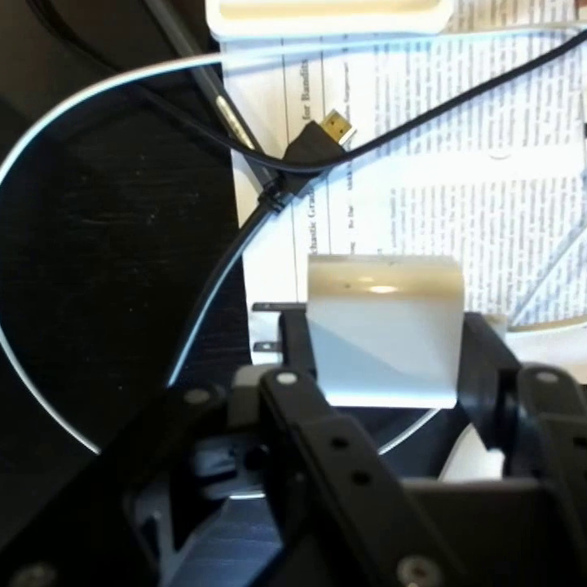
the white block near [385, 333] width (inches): 1.6
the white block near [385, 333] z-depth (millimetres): 160
